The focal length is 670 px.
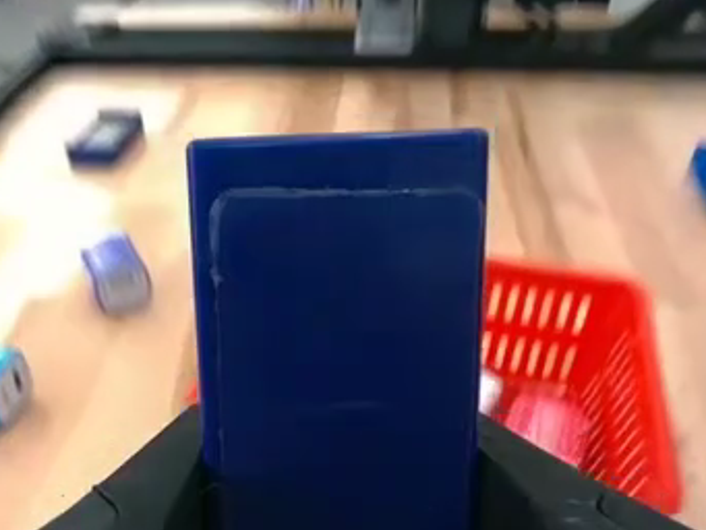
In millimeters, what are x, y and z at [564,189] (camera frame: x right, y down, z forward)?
(132, -47, 449)

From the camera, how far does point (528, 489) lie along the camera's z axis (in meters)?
0.076

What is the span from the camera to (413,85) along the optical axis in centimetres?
57.8

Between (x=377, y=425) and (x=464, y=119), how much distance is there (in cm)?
47.2

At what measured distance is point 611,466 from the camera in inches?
9.44

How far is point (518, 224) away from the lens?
1.362 ft

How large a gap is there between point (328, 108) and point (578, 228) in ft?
0.733

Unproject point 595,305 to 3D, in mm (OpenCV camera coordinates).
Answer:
(97, 17, 286)

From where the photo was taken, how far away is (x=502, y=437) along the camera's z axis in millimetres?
92

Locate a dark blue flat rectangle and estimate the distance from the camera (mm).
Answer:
(340,357), 80 mm

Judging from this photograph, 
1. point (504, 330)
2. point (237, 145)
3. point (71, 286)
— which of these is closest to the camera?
point (237, 145)

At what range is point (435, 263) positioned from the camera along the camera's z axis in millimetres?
80

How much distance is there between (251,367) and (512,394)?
8.96 inches

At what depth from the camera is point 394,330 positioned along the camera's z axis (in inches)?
3.18

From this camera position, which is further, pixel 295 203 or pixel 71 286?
pixel 71 286

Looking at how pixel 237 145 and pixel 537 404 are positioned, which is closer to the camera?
pixel 237 145

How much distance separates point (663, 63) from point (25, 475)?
56.7 cm

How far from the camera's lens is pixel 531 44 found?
602 millimetres
